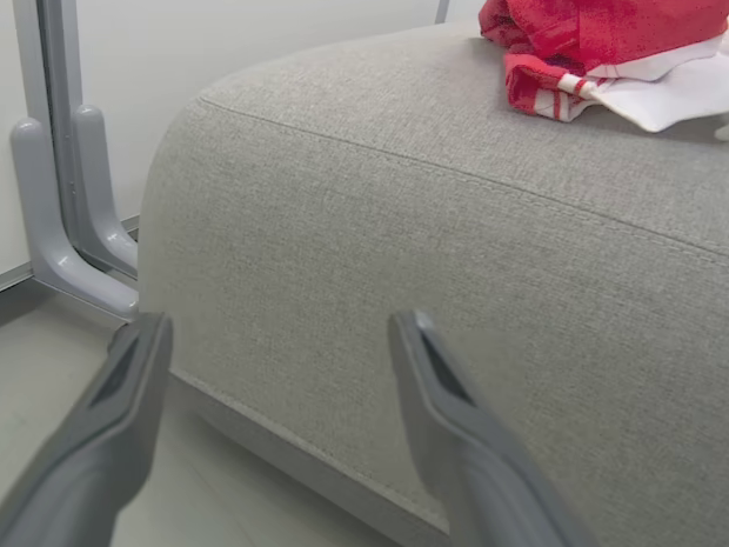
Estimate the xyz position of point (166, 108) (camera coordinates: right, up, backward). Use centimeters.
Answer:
(-26.4, 22.1, -74.7)

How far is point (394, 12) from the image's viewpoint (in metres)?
1.285

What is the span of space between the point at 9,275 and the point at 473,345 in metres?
0.546

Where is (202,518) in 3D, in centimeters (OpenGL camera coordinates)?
(-13.9, -21.2, -47.9)

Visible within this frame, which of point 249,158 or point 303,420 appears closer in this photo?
point 249,158

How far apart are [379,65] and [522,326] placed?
0.212 metres

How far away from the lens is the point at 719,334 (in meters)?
0.266

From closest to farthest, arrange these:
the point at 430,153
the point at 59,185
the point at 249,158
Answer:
1. the point at 430,153
2. the point at 249,158
3. the point at 59,185

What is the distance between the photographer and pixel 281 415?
1.344 ft

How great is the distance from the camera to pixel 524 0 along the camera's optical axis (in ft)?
1.272

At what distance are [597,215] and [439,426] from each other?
23.9 cm

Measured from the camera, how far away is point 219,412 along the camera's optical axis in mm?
466

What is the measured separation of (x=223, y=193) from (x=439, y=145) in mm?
139

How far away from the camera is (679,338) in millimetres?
271

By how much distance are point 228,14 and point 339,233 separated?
602 millimetres

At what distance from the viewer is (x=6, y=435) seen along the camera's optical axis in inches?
20.01

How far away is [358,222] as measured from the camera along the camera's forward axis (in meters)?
0.326

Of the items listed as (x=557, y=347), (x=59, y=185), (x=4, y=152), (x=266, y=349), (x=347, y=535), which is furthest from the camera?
(x=59, y=185)

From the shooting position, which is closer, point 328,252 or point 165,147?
point 328,252

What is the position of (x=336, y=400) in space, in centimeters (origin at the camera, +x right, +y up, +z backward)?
(-1.8, -8.3, -37.6)

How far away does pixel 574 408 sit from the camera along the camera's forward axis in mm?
298

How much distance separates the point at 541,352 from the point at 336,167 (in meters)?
0.149

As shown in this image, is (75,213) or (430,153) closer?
(430,153)
